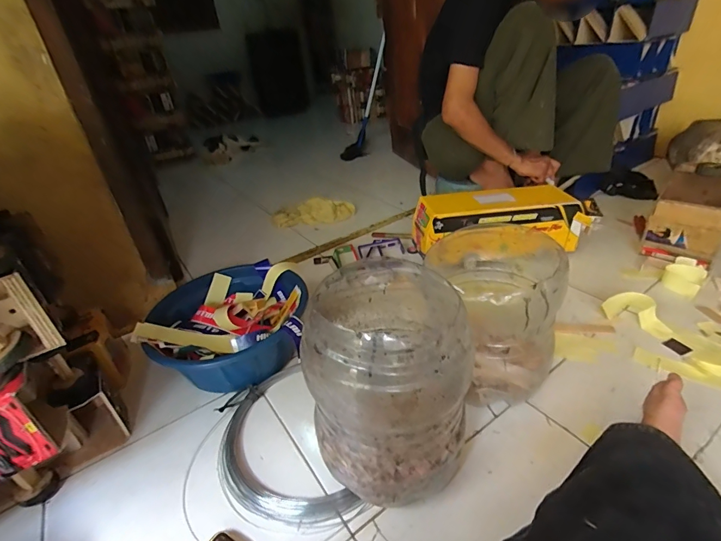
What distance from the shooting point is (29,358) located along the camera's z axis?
57.7 cm

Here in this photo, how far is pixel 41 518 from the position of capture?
0.635 m

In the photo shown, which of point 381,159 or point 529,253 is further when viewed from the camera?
point 381,159

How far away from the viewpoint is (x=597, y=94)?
1.171 meters

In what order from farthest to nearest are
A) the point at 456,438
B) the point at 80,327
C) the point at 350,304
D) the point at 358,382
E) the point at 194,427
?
1. the point at 80,327
2. the point at 194,427
3. the point at 350,304
4. the point at 456,438
5. the point at 358,382

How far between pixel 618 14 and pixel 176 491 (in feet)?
6.383

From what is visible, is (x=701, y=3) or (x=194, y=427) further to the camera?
(x=701, y=3)

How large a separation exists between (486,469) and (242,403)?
482mm

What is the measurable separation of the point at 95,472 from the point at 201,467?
0.203m

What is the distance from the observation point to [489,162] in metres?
1.207

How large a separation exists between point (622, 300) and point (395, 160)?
51.09 inches

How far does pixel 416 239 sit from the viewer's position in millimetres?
1124

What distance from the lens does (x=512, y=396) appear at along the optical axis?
0.703 m

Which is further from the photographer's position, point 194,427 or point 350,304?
point 194,427

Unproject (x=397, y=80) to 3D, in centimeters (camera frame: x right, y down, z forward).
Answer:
(18.7, -96.7, 196.1)

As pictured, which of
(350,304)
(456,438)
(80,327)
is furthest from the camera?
(80,327)

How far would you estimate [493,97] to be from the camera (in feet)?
3.410

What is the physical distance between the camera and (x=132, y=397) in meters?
0.874

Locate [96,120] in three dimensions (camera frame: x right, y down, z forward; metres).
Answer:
(-0.586, -0.331, 0.852)

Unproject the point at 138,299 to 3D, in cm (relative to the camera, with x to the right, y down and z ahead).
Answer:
(-59.6, 7.8, 103.3)

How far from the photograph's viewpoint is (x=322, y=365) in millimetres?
465

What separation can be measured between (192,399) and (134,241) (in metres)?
0.466

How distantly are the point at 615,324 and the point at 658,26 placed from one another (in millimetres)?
1188
